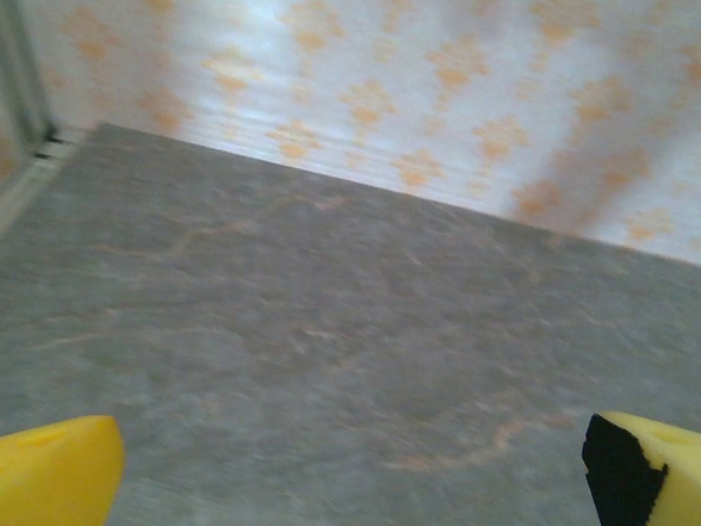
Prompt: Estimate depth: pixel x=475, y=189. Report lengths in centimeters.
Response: Roughly 54.6 centimeters.

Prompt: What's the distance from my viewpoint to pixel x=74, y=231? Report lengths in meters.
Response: Looks like 0.421 meters.

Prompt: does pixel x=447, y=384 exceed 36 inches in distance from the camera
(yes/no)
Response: no

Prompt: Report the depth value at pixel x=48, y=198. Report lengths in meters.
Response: It's roughly 0.440 meters from the lens.

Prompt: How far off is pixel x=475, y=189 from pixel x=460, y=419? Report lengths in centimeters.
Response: Looks like 27.5 centimeters.

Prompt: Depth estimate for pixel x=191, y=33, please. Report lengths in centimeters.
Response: Around 45.0 centimeters.

